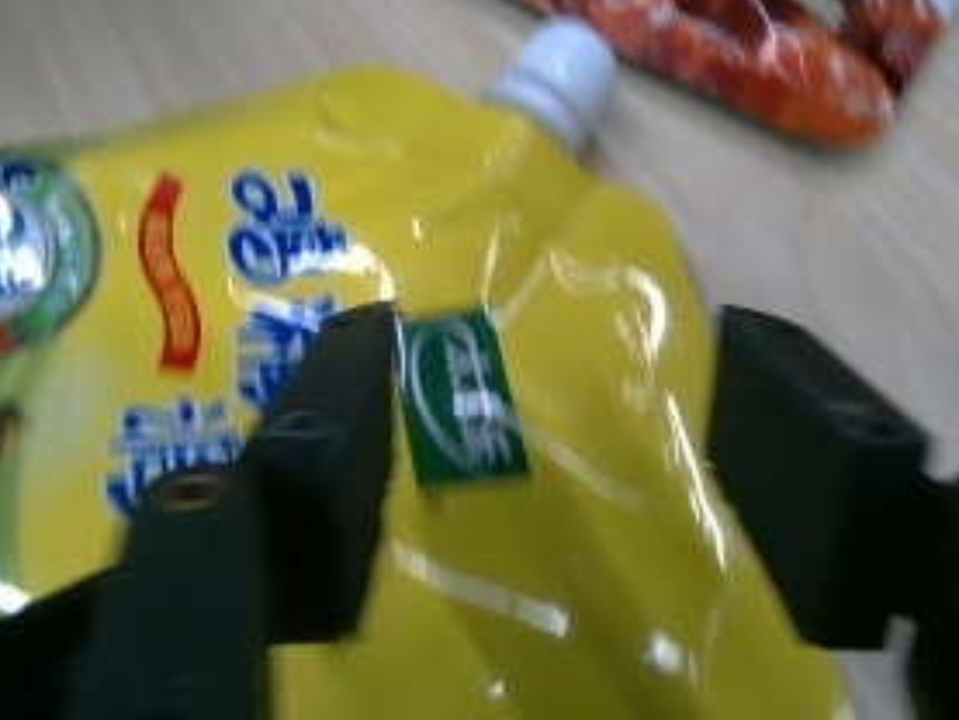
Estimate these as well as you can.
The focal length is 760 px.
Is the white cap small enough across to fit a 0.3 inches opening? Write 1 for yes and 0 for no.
0

